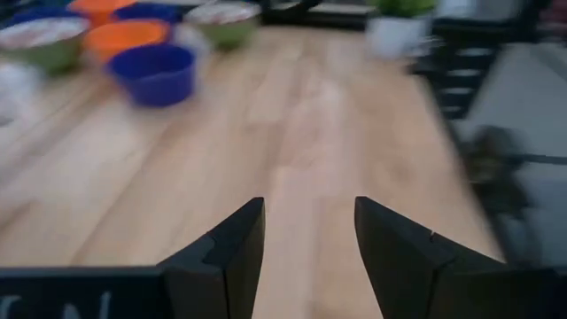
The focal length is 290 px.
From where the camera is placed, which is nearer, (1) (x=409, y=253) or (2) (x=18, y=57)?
(1) (x=409, y=253)

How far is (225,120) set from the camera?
0.367 metres

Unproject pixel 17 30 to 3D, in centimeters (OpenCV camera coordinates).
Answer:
(-43.1, -21.2, 45.8)

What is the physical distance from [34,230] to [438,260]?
12.25 inches

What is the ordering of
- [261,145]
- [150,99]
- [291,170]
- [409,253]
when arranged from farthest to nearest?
[150,99]
[261,145]
[291,170]
[409,253]

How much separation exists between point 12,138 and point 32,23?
10.48 inches

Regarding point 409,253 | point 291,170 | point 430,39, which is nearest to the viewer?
point 409,253

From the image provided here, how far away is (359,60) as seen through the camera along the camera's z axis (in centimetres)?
51.3

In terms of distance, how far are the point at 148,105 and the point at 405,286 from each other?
0.396 meters

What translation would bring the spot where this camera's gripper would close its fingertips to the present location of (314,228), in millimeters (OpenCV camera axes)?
(16, 39, 145)

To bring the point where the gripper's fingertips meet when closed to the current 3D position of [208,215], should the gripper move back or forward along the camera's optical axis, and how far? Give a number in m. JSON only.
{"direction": "forward", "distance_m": 0.151}

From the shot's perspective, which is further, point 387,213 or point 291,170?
point 291,170

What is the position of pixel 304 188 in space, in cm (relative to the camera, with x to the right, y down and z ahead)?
(1.8, 2.5, 28.8)

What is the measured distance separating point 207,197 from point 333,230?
0.122 m

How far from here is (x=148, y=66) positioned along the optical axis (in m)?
0.426

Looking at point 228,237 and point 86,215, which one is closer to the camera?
point 228,237

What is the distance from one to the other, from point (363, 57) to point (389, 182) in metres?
0.314

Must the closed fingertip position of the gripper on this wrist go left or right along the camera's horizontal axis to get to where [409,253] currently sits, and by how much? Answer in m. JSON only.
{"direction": "right", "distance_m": 0.019}

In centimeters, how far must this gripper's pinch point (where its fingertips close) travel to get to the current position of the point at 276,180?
18.6

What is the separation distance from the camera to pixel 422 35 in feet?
1.733

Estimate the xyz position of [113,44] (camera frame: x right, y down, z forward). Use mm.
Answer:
(-298, -205, 493)

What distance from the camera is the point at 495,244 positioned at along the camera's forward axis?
24.5 centimetres

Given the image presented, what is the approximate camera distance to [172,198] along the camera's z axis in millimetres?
273

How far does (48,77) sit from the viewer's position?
1.432 ft

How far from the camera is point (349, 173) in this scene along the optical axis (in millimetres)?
304

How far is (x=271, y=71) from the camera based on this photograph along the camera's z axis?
18.50 inches

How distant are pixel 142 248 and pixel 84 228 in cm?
5.9
